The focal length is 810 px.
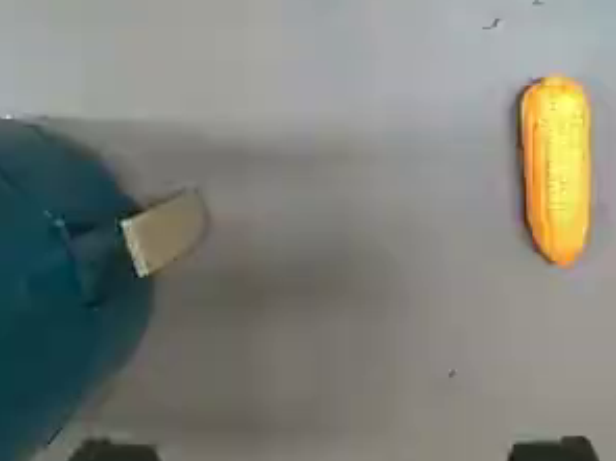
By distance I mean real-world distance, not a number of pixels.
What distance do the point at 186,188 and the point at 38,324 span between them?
0.634 ft

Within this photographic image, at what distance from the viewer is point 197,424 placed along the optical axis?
646 millimetres

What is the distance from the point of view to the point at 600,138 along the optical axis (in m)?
0.571

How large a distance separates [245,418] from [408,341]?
14.1 centimetres

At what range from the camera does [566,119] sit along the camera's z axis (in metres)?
0.533

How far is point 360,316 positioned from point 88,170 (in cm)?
22.4

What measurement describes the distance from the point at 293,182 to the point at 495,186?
149 mm

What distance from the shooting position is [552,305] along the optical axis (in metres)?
0.598

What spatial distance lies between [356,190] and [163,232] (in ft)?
0.494

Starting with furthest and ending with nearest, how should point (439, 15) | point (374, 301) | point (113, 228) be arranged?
point (374, 301) → point (439, 15) → point (113, 228)

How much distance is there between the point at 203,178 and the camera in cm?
60.8

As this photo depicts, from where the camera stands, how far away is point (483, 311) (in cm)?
60.5

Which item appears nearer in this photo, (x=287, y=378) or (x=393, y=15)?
(x=393, y=15)

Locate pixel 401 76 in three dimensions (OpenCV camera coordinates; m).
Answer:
(0.068, -0.112, 0.578)

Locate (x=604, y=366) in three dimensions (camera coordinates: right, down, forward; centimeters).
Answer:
(22.7, 10.4, 60.3)

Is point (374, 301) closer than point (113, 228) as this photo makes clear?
No

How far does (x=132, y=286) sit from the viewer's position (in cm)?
56.0

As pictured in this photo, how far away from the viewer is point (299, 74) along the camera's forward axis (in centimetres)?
58.6

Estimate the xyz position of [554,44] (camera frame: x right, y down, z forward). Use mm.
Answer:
(177, -134, 561)

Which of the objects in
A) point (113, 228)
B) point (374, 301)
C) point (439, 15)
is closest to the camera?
point (113, 228)

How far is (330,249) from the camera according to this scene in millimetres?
608

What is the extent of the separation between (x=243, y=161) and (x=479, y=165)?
0.570 ft

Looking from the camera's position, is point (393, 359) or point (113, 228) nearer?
point (113, 228)
